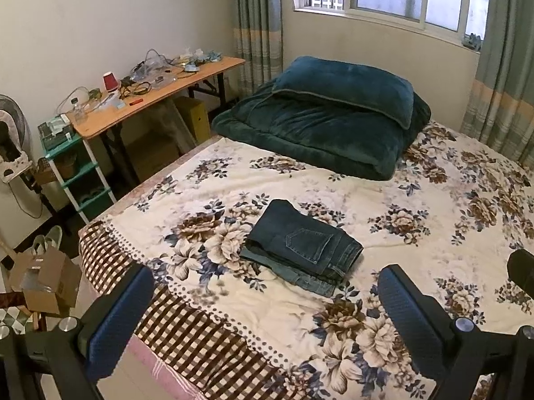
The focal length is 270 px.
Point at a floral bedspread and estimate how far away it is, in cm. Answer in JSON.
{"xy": [418, 204], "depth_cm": 99.4}
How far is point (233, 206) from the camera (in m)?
1.024
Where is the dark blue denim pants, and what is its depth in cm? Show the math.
Position in the image: (303, 245)
Endpoints: (285, 280), (317, 219)
Span in pixels = √((317 − 285)² + (280 − 219)²) = 69 px
Real span ≈ 21.6 cm
Distance = focal length × real span ÷ span in pixels = 270 × 21.6 ÷ 69 = 84.5 cm
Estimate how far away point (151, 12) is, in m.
1.510
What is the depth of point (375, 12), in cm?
157.9
